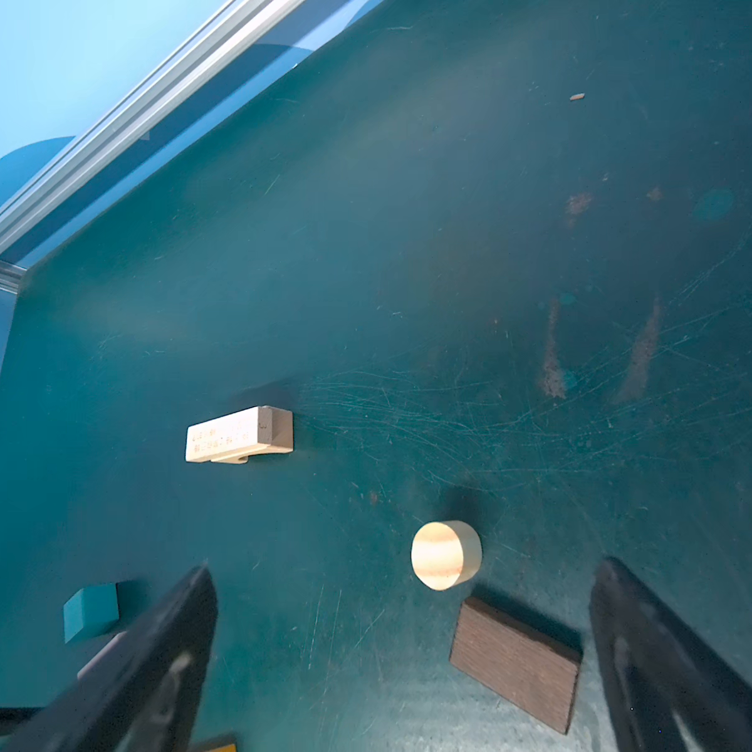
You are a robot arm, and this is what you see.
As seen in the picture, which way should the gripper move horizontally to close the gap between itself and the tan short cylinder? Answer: right
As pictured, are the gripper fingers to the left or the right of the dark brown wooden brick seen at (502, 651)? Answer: left
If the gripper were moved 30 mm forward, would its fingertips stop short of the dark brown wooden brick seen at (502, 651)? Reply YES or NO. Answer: YES
